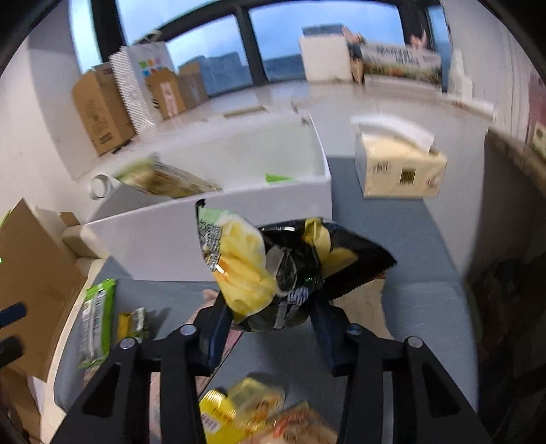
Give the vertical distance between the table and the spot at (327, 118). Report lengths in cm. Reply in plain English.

Measured up from the table, the spot at (327, 118) is at 8.5 cm.

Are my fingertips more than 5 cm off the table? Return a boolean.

true

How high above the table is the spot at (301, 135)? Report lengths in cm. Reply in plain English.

The spot at (301, 135) is 8.4 cm above the table.

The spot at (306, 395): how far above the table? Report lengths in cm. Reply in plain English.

Measured up from the table, the spot at (306, 395) is at 0.0 cm.

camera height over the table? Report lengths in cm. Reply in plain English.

The lens's height over the table is 19.3 cm.

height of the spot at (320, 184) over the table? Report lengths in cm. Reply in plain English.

Measured up from the table, the spot at (320, 184) is at 11.5 cm.

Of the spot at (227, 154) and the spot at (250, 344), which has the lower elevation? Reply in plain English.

The one that's lower is the spot at (250, 344).

